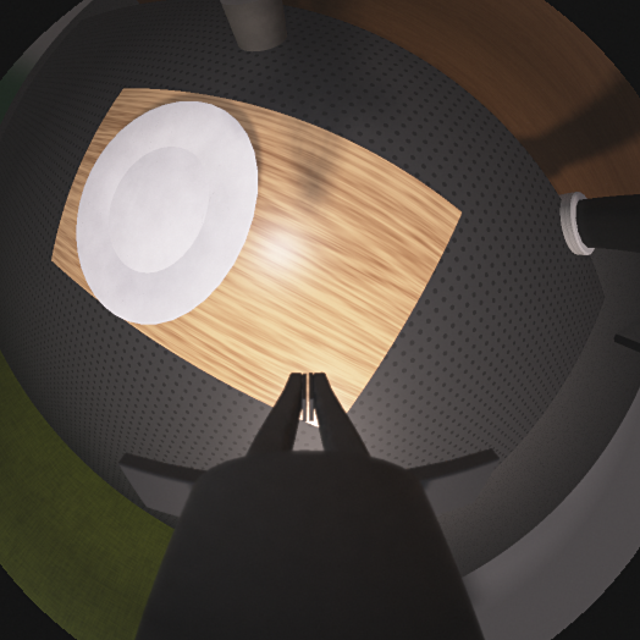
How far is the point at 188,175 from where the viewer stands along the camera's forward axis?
0.18 m

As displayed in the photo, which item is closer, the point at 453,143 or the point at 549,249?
the point at 453,143

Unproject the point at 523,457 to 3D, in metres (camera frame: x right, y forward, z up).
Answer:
(1.430, 1.113, -0.950)

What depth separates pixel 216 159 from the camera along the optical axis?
0.18m

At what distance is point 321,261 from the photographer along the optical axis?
210mm

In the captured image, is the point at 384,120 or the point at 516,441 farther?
the point at 516,441

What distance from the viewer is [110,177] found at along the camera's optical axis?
0.17 meters

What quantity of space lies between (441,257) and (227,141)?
226mm

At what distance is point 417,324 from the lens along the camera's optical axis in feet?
0.74

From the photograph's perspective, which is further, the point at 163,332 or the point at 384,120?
the point at 163,332

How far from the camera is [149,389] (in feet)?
0.79

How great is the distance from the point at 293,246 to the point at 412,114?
19.0cm

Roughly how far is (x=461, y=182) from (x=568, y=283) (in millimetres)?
224

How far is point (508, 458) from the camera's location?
1099mm

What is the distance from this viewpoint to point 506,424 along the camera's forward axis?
0.856 ft

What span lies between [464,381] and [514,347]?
82 mm

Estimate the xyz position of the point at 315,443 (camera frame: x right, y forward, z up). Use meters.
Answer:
(-0.004, 0.255, -0.140)

